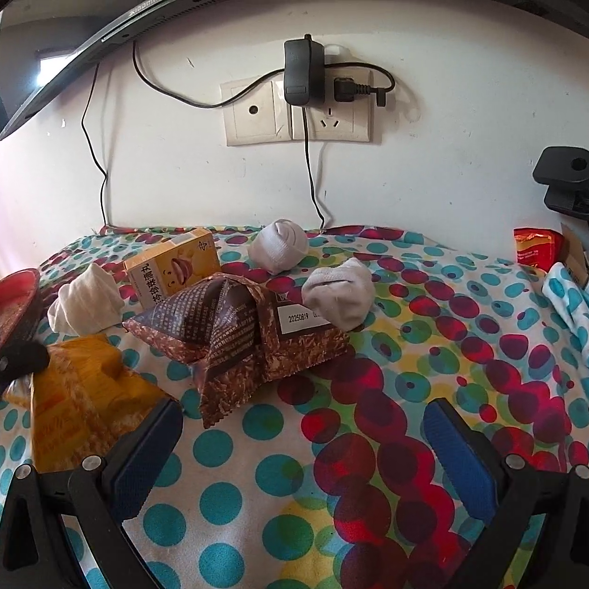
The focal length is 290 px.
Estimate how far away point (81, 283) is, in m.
0.196
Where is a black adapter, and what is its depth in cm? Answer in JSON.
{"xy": [298, 70], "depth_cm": 18.6}
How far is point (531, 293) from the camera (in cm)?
20.9
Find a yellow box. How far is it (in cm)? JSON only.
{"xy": [174, 271], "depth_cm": 23.6}
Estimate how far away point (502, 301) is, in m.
0.227
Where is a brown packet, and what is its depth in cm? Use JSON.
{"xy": [238, 337], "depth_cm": 13.4}
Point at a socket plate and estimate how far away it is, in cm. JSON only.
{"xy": [295, 111], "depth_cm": 25.0}
